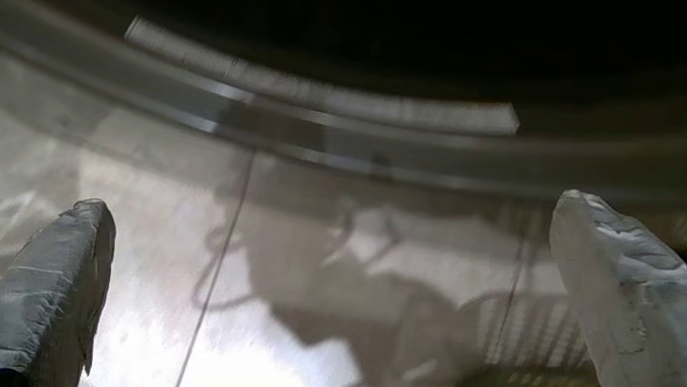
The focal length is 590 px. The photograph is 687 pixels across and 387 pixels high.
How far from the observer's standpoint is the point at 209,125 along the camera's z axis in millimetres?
391

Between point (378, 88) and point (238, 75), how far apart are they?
8.9 cm

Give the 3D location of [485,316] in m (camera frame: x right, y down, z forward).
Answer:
(0.160, 0.141, 0.679)

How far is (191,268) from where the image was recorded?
2.143 ft

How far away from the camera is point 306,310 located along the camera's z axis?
66.0 cm

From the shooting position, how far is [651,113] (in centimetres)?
30.1

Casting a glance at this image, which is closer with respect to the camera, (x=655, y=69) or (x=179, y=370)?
(x=655, y=69)

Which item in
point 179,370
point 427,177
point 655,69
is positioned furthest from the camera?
point 179,370

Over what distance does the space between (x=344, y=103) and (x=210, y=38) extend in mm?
89

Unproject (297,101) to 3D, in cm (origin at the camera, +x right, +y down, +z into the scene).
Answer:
(-3.1, -5.8, 37.9)

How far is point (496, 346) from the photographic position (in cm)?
67.5

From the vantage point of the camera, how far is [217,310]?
0.65 m

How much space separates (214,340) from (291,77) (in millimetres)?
388

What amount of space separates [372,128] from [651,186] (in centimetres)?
15.8

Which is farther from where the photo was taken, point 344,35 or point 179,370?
point 179,370

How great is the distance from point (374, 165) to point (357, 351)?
332 millimetres

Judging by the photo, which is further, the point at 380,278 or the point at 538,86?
the point at 380,278

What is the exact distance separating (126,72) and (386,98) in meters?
0.17

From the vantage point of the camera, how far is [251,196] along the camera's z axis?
672mm

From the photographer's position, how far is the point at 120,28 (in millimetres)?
346

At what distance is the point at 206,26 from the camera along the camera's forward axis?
329mm

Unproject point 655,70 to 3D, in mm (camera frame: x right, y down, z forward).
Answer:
(136, -53, 275)

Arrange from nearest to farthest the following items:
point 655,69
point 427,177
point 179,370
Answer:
point 655,69, point 427,177, point 179,370
